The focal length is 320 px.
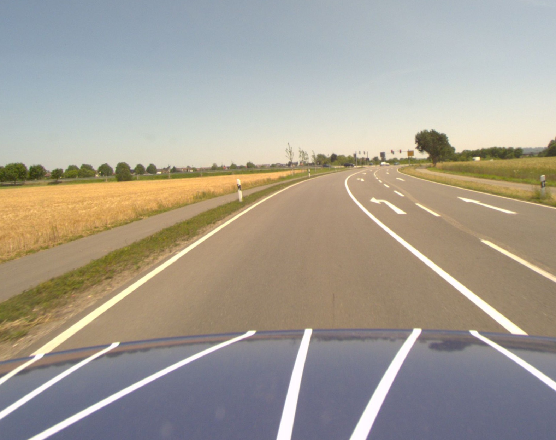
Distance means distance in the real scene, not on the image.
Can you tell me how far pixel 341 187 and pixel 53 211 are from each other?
57.2 feet

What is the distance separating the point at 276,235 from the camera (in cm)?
783

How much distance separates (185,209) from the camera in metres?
21.3

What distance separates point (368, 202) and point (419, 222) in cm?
472

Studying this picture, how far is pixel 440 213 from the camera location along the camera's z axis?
9943 millimetres

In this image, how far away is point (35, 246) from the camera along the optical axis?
13087 millimetres

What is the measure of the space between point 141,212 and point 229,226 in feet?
40.9

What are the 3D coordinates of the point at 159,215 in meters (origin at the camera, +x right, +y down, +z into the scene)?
(-6.64, -0.36, 19.26)

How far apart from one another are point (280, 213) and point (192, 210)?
10367 millimetres

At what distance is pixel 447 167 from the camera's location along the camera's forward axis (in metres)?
50.4

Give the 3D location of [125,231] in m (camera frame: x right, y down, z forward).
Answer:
(-6.52, 0.39, 14.98)

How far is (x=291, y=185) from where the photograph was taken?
81.7 feet

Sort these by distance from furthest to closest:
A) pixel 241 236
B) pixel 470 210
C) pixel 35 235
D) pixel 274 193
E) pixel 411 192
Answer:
pixel 274 193 → pixel 411 192 → pixel 35 235 → pixel 470 210 → pixel 241 236

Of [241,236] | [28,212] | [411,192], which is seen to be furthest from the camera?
[28,212]

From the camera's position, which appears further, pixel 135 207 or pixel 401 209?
pixel 135 207

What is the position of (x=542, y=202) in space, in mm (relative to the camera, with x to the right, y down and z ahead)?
(10178, -641, 11456)

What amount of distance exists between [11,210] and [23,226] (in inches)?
431

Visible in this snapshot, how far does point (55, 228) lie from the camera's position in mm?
14066

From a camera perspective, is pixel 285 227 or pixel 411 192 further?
pixel 411 192

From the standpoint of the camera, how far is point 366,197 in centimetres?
1552

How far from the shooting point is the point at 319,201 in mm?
14599

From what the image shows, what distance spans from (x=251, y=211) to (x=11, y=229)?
9.45 metres

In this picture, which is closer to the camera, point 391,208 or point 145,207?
point 391,208
